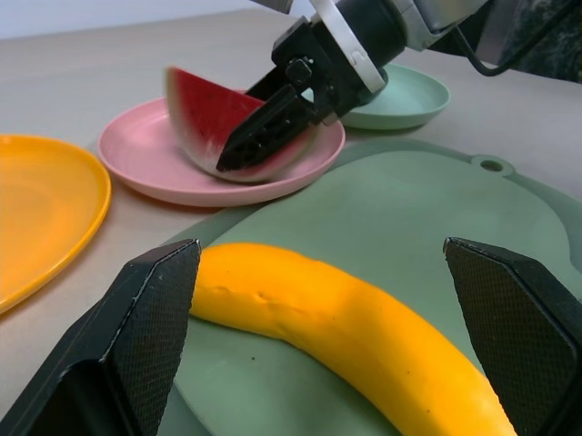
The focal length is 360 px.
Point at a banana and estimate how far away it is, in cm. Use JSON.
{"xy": [274, 292], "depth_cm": 15.3}
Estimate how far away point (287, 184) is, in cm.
24.0
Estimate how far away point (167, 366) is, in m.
0.077
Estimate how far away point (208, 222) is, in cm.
23.7
